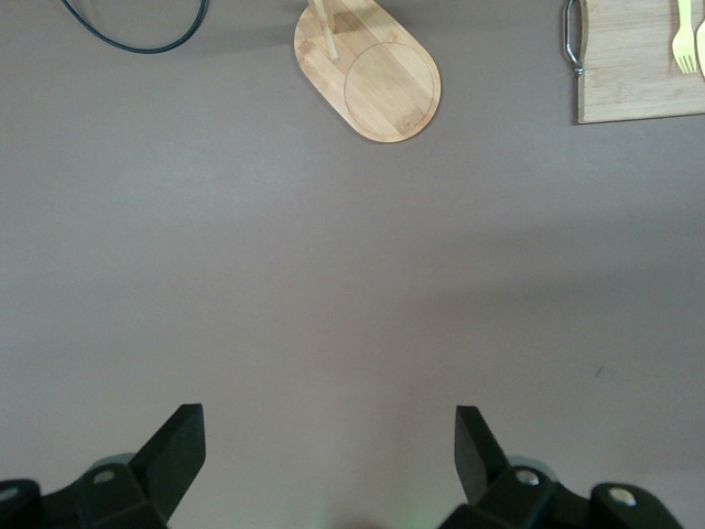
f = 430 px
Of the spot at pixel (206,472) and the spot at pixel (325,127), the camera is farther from the spot at pixel (206,472).
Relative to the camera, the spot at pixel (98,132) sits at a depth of 59.9 cm.
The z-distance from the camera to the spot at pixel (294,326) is 63.7 cm.
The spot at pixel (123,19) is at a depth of 57.3 cm.
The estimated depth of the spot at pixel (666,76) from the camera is 54.8 cm.
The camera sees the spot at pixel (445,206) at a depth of 60.1 cm.
